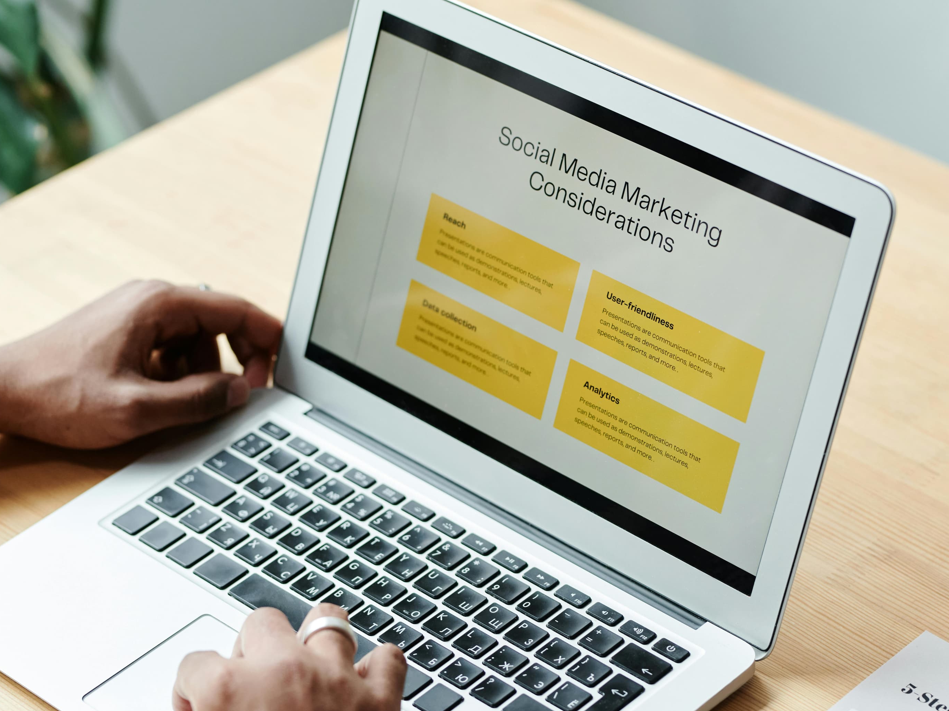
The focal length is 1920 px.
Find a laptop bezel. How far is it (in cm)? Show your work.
Position in the image: (508, 483)
Opposite edges: (350, 28), (799, 551)
Span in pixels = √((799 − 350)² + (551 − 28)²) = 689 px
Physical span ≈ 32.1 cm
Distance = focal length × physical span ÷ span in pixels = 1920 × 32.1 ÷ 689 = 89.5 cm
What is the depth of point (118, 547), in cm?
90.7
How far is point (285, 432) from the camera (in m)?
0.976
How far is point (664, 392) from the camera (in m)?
0.882
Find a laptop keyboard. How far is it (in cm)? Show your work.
Position in the image: (409, 592)
Opposite edges: (171, 481), (635, 699)
Span in pixels = √((635 − 171)² + (699 − 481)²) = 513 px
Physical span ≈ 23.7 cm
Distance = focal length × physical span ÷ span in pixels = 1920 × 23.7 ÷ 513 = 88.7 cm
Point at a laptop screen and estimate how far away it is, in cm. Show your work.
Position in the image: (579, 296)
Opposite edges: (360, 126), (801, 518)
Span in pixels = √((801 − 360)² + (518 − 126)²) = 590 px
Physical span ≈ 27.7 cm
Distance = focal length × physical span ÷ span in pixels = 1920 × 27.7 ÷ 590 = 90.1 cm
